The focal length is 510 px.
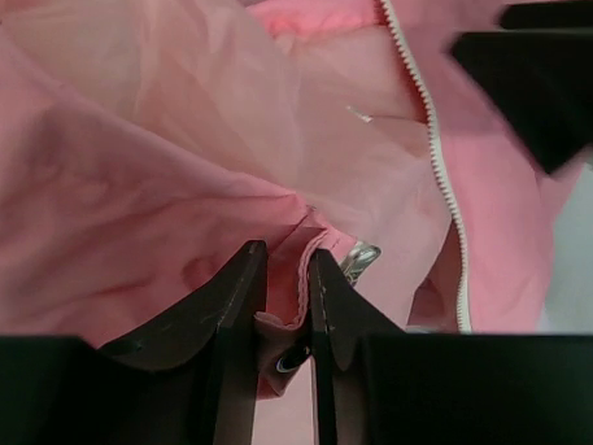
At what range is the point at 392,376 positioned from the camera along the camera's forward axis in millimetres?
33

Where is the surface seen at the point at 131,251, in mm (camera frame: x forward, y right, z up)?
(178, -57, -10)

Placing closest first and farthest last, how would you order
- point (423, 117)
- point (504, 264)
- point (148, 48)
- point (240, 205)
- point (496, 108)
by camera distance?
1. point (240, 205)
2. point (148, 48)
3. point (496, 108)
4. point (423, 117)
5. point (504, 264)

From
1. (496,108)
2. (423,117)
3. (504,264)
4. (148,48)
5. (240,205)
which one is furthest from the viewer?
(504,264)

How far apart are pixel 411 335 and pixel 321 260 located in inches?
3.66

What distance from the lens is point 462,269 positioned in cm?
33.0

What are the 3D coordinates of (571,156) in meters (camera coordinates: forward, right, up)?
(0.218, 0.120, 0.029)

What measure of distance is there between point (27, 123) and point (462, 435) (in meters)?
0.17

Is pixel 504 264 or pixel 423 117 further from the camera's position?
pixel 504 264

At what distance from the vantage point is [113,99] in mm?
188

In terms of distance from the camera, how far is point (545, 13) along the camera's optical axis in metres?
0.27

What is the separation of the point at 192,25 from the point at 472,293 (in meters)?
0.25

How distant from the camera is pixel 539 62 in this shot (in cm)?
21.4

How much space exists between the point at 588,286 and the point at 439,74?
659 millimetres

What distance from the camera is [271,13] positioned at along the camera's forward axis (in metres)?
0.24

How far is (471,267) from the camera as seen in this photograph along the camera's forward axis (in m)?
0.33

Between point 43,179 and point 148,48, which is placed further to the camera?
point 148,48

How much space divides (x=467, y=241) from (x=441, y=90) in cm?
9.9

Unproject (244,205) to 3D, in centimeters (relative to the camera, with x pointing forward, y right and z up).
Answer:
(16.6, -1.7, 0.6)

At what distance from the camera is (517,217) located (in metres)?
0.36

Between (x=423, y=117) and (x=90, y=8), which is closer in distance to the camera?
(x=90, y=8)

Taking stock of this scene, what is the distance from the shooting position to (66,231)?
0.566 feet

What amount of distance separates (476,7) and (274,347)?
1.014 feet
